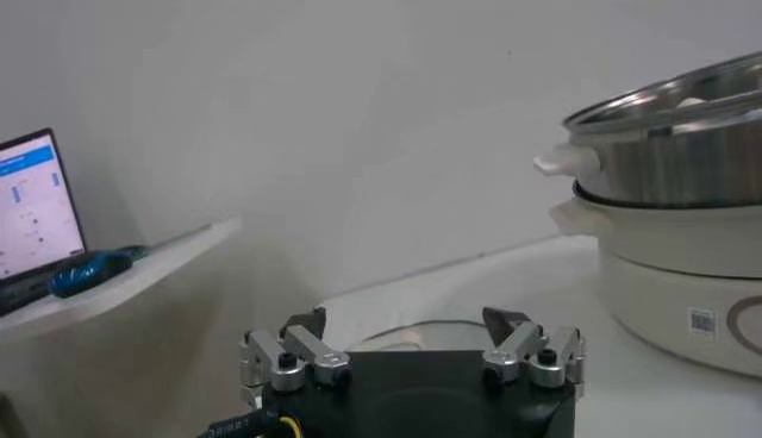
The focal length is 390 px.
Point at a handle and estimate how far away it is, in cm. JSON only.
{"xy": [569, 160], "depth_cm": 34.6}
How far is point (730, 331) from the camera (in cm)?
28.6
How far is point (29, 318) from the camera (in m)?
0.381
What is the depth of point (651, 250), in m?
0.317
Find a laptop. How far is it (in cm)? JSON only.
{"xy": [41, 230], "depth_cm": 71.2}
